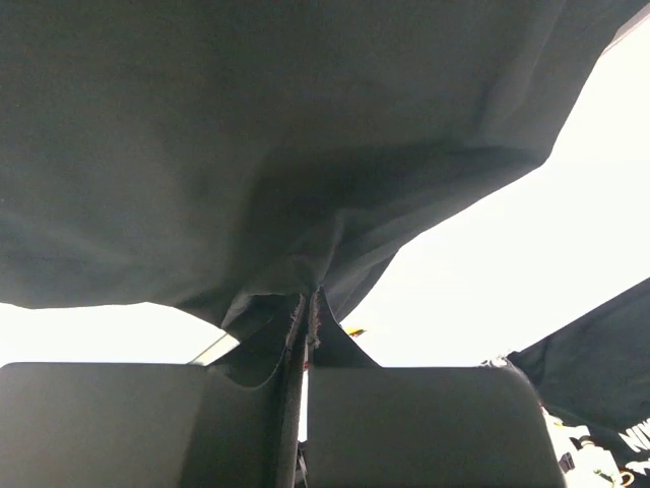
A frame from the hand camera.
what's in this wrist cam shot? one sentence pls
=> A large piece of dark cloth hangs down over most of the view and bunches up at the gripper's fingers, against a blown-out white background with more dark cloth at the right edge.
Can you see whether the surface at (238,365) or the surface at (400,289) is farther from the camera?
=> surface at (400,289)
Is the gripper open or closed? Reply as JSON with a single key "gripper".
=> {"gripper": "closed"}
distance camera the surface at (472,99)
(Unit: inches)
=> 7.1
Under 2.9 inches from the camera, the black fabric at (305,305)? Yes or no?
=> no
farther from camera: the surface at (29,271) or the surface at (525,241)?
=> surface at (525,241)
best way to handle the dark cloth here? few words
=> Move slowly, avoid snagging or overstretching it.
